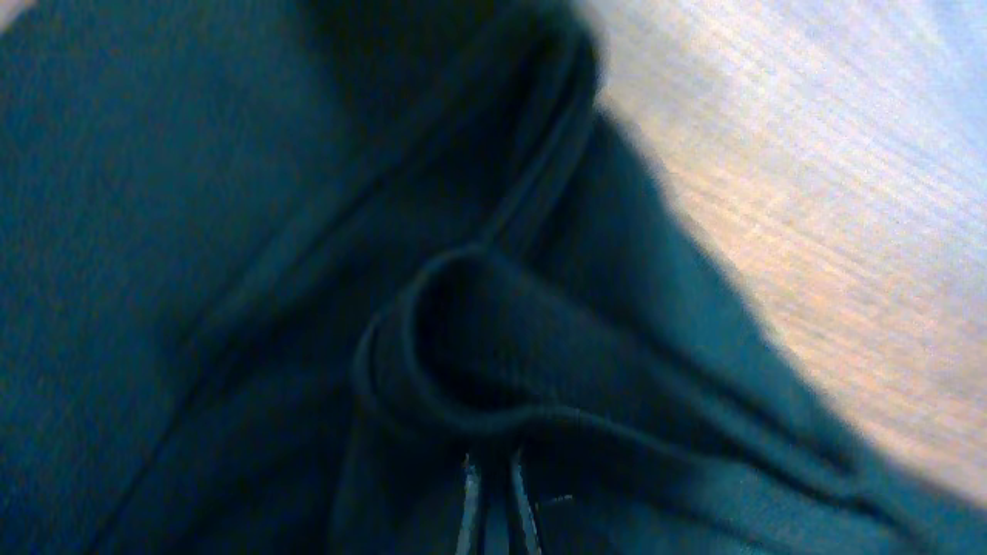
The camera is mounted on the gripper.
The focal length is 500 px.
The off-center distance of the black fabric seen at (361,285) from the gripper centerline is 31 mm to the left.
In tool coordinates, the vertical delta from the gripper's pointing axis to the black fabric is 19 mm up.
